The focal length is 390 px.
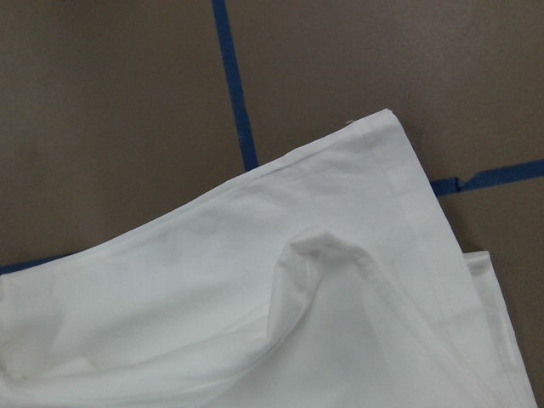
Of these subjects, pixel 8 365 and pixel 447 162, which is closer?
pixel 447 162

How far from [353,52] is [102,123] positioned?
0.191 meters

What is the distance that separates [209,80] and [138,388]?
0.698 ft

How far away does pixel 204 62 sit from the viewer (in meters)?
0.284

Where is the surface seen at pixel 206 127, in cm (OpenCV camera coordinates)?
(-4.7, -5.4, 27.9)

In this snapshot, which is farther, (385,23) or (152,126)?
(152,126)

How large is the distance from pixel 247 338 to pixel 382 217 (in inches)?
4.43

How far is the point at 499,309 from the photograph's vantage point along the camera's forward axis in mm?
222

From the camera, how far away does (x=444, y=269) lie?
0.230 m

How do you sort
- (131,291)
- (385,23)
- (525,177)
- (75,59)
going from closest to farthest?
(525,177) → (385,23) → (131,291) → (75,59)

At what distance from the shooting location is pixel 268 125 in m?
0.269

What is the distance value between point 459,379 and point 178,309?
18.0 cm

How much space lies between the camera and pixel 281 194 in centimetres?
26.1

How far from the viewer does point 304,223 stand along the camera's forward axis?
25.5cm

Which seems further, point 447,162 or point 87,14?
point 87,14

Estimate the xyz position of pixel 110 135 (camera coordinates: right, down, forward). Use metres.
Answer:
(-0.123, -0.051, 0.296)

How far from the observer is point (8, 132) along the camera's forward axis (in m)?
0.318

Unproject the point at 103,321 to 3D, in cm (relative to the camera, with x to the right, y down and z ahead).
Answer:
(-12.2, 8.5, 28.2)

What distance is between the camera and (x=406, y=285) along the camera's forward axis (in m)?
0.236

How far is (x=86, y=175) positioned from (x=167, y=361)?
5.93 inches

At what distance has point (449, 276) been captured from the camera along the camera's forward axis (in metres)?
0.229

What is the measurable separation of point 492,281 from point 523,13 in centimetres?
16.4

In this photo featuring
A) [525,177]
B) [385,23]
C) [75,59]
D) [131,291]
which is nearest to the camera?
[525,177]
